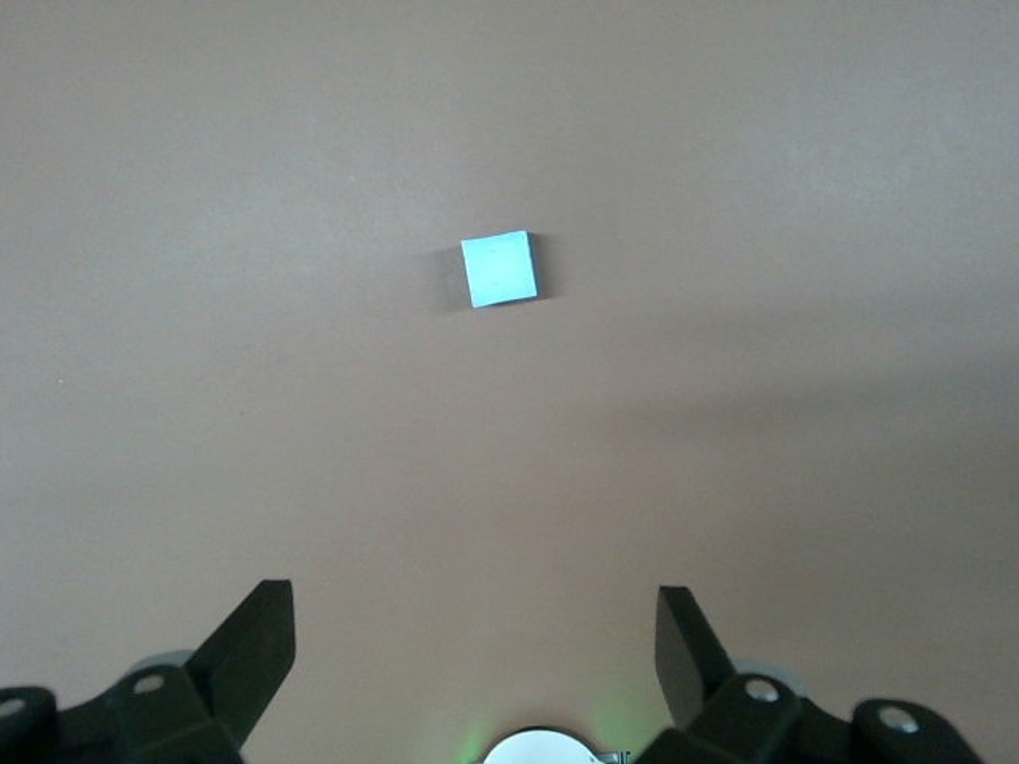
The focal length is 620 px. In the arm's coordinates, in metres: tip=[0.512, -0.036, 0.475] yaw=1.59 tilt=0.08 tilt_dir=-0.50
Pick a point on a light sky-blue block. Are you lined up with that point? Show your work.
Light sky-blue block: pixel (500, 269)
Going straight down, the gripper lands at: (523, 375)
Error right in the image ≈ -0.017 m
Error up in the image ≈ 0.105 m
Image right, in the arm's axes = (cos(yaw), sin(yaw)) = (cos(1.59), sin(1.59)) = (-0.019, 1.000)
Image up, in the arm's axes = (-sin(yaw), cos(yaw)) = (-1.000, -0.019)
Move = error right · image right + error up · image up = -0.017 · (-0.019, 1.000) + 0.105 · (-1.000, -0.019) = (-0.105, -0.019) m
Target = tip + move = (0.512, -0.036) + (-0.105, -0.019) = (0.407, -0.055) m
Length of the move = √((-0.105)² + (-0.019)²) = 0.107 m
Lined up (within 0.02 m)? 0.107 ≥ 0.02, so no
